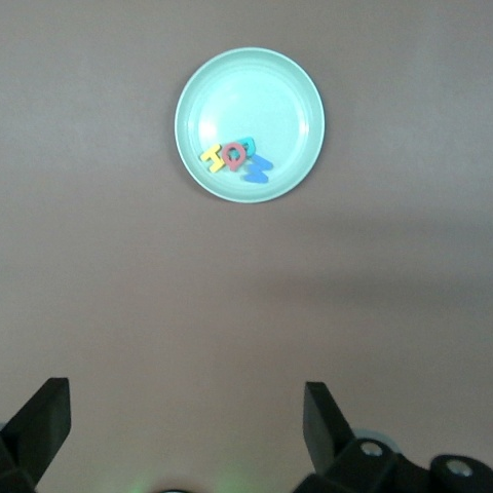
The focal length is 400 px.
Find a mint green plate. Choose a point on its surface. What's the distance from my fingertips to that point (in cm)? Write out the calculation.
Where the fingertips would meet: pixel (187, 401), depth ≈ 16.4 cm
Mint green plate: pixel (254, 92), depth ≈ 54.2 cm
Ahead = object depth − fingertip depth = 54.2 − 16.4 = 37.8 cm
Right of the fingertips ≈ 6.7 cm
Down from the fingertips ≈ -27.8 cm
Distance = √(ahead² + right² + down²) = √(37.8² + 6.7² + (-27.8)²) = 47.4 cm
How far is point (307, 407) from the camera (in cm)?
14.5
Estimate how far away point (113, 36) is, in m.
0.537
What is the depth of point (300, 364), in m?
0.625
